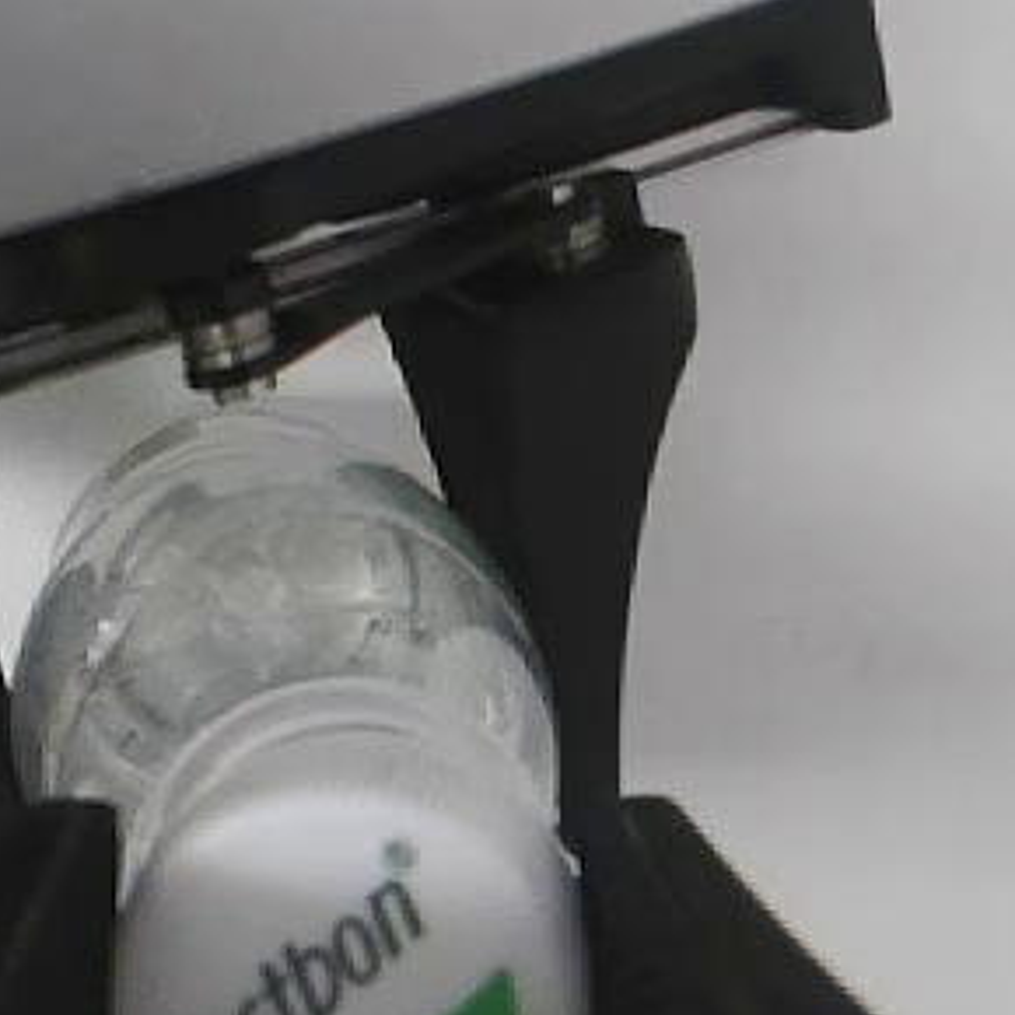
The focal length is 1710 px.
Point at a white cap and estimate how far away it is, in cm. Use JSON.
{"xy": [351, 974], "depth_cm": 10.5}
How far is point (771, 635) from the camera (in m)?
0.301
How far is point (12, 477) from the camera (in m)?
0.280
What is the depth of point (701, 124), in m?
0.185
